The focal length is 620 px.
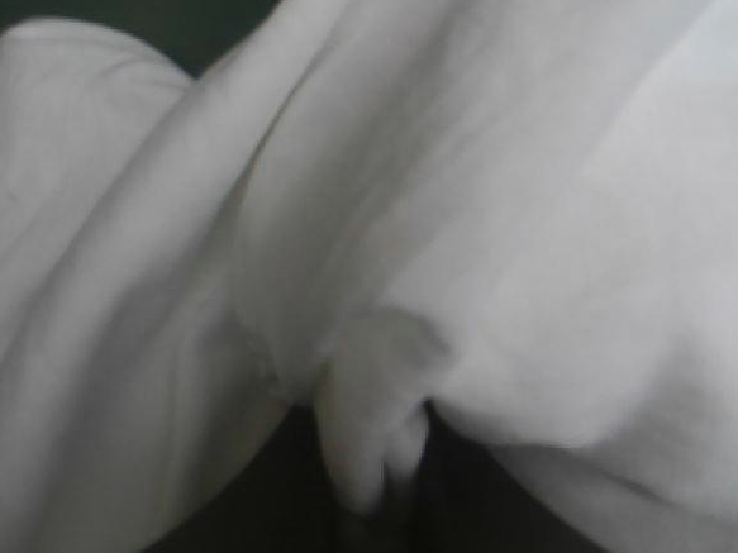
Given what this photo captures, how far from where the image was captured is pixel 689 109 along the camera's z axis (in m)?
0.12

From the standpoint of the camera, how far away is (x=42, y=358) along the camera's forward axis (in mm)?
133

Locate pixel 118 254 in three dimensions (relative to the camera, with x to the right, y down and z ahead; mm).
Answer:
(-52, -4, 129)

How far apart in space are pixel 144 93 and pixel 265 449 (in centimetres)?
8.7

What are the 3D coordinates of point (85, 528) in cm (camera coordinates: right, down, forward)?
(-6.2, 5.5, 14.0)

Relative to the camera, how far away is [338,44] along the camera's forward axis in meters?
0.12

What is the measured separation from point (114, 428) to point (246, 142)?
6.7 cm

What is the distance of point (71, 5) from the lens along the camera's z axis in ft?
0.44

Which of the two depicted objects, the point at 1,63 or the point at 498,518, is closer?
the point at 498,518

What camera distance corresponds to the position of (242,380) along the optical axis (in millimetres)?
132

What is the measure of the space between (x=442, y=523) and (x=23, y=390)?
10.3 cm

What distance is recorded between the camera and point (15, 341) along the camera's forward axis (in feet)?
0.45

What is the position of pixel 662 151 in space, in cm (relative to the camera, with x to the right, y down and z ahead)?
(5.4, -2.3, 11.5)

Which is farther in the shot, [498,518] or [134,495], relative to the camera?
[134,495]

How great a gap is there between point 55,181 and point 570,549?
12.5cm

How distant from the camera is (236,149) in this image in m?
0.12

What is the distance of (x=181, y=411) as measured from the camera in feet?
0.44

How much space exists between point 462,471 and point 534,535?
0.62 inches

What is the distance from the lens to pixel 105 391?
13.6 centimetres

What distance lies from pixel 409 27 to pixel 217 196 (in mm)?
51
